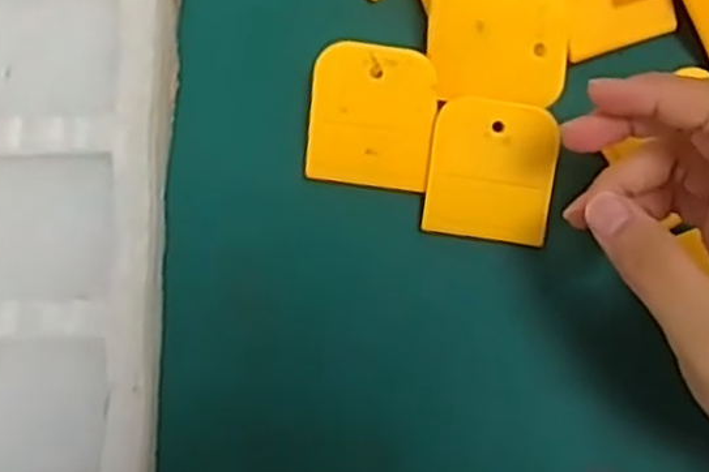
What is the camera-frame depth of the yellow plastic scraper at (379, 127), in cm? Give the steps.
Edges: (371, 43), (371, 188)
Real size across the view ≈ 5.6 cm
Size in the image = 188 - 43 = 145 px
Focal length ≈ 920 px
Distance = focal length · real size / size in the image = 920 · 5.6 / 145 = 35.5 cm
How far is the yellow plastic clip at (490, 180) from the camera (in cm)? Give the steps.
Edges: (502, 101), (482, 239)
Real size across the view ≈ 5.4 cm
Size in the image = √((502 - 482)² + (239 - 101)²) = 139 px
Distance = focal length · real size / size in the image = 920 · 5.4 / 139 = 35.7 cm
